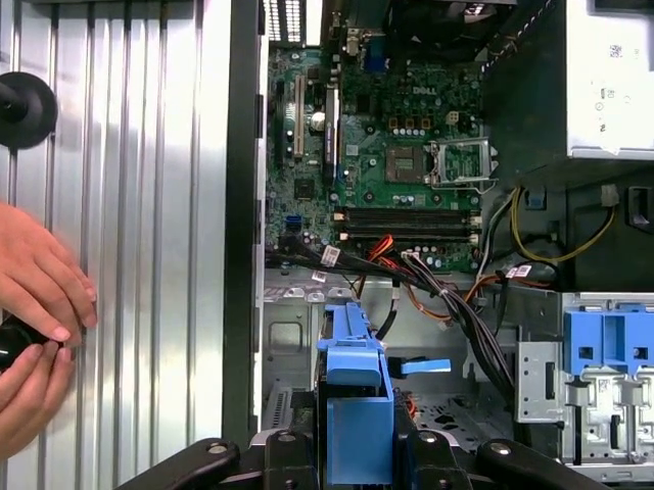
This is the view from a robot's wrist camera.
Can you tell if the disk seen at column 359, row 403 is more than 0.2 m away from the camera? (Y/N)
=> N
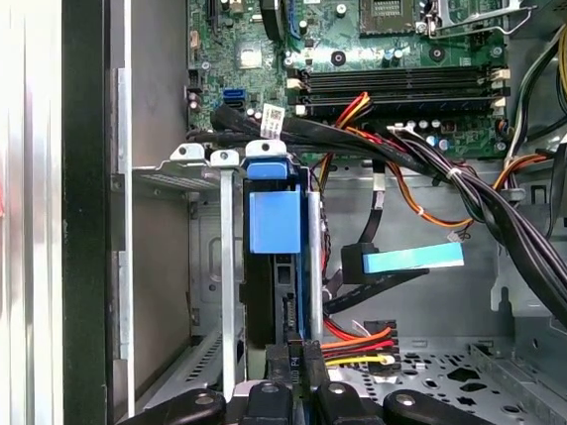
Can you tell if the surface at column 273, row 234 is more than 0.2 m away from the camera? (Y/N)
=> N
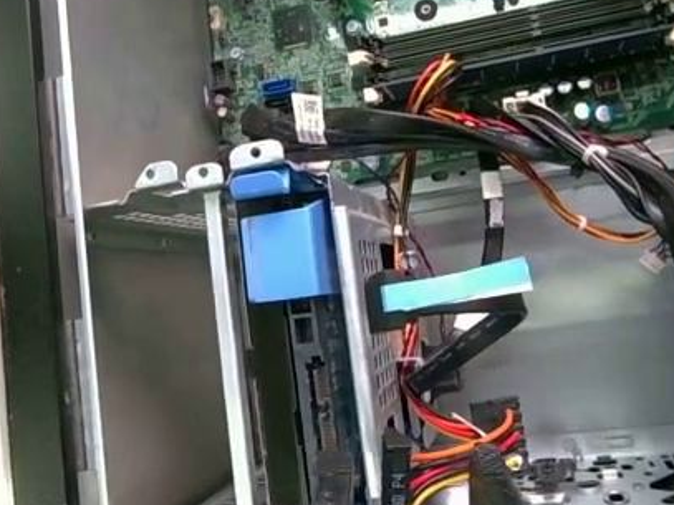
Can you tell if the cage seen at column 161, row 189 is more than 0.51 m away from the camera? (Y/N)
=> N
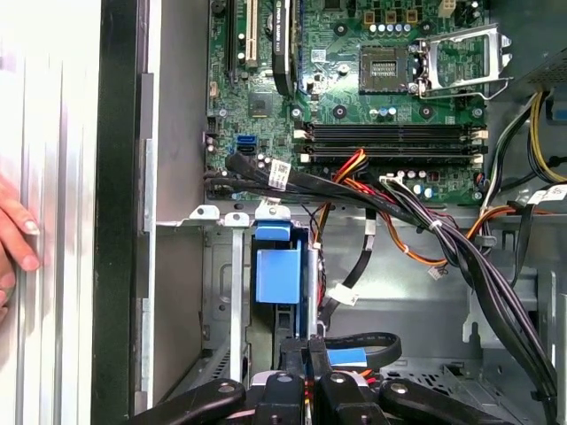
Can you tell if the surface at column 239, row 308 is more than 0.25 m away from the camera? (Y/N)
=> N
